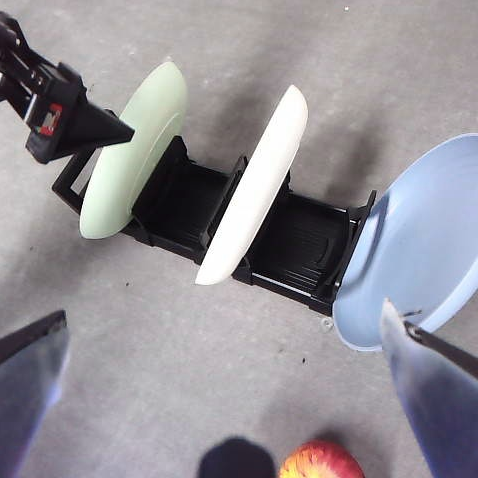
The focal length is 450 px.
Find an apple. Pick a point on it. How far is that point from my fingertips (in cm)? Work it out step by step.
Where the fingertips would meet: at (229, 323), depth: about 13.4 cm
Apple: at (322, 463), depth: about 34.9 cm
Forward = object depth - fingertip depth = 34.9 - 13.4 = 21.5 cm
Right of the fingertips: about 7.1 cm
Down from the fingertips: about 14.9 cm
Total distance = sqrt(forward^2 + right^2 + down^2) = sqrt(21.5^2 + 7.1^2 + 14.9^2) = 27.1 cm
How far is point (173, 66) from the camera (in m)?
0.427
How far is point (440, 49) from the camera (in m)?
0.568
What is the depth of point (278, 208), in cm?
50.4
